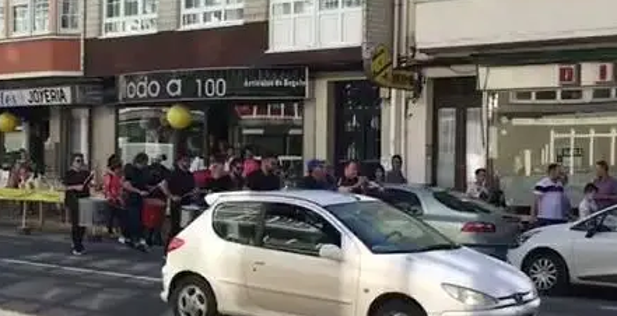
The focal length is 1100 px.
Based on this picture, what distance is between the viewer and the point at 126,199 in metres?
18.7

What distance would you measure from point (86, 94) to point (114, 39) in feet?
5.32

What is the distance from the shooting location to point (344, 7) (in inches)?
862

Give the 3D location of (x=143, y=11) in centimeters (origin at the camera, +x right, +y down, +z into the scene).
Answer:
(-390, -345, 2601)

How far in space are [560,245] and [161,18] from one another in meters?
14.0

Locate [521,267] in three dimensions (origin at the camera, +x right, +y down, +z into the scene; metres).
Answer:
(2.67, 1.38, 13.96)

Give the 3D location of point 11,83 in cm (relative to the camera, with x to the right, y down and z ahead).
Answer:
(-775, -196, 2856)

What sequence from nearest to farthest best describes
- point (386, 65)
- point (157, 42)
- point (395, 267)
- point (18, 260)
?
point (395, 267)
point (18, 260)
point (386, 65)
point (157, 42)

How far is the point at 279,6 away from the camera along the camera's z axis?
23.0 meters

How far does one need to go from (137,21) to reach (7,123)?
5.28 metres

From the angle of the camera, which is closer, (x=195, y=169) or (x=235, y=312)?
(x=235, y=312)

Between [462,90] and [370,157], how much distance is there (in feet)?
8.02

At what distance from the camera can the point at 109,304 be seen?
488 inches

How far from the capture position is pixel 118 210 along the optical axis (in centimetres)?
1944

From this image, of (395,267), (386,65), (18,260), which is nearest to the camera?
(395,267)

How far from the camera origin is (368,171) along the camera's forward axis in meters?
21.7

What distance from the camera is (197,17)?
24.8 m

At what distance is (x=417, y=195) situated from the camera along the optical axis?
15.3 m

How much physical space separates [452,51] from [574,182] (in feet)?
10.5

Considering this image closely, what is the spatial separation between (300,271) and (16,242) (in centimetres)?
1165

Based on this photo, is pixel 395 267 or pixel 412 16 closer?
pixel 395 267

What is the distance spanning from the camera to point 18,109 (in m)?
29.4

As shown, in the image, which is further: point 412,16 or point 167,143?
point 167,143
